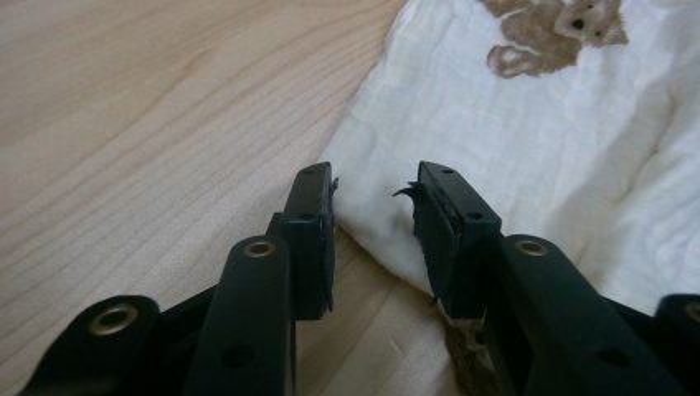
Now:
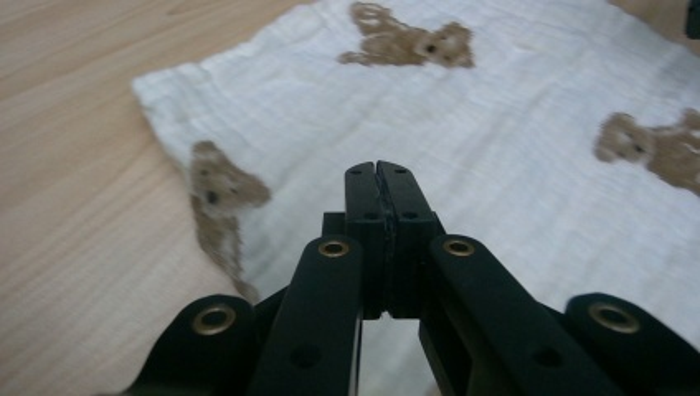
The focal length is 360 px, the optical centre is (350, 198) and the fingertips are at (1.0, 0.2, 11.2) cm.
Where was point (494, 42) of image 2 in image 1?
[643, 2]
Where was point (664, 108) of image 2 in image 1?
out of view
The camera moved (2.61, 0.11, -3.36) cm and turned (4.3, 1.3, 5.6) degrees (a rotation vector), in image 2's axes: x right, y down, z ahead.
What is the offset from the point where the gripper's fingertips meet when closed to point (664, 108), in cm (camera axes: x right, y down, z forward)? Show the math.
Same point in image 1: out of view, so can't triangulate
Estimated depth ≈ 21.3 cm
Right of the camera ≈ 18.8 cm
Down from the camera ≈ -5.4 cm
From the fingertips = (right, down, depth) - fingertips = (18.8, -5.4, 21.3) - (1.0, 0.2, 11.2) = (17.8, -5.6, 10.1) cm
Between the fingers? no
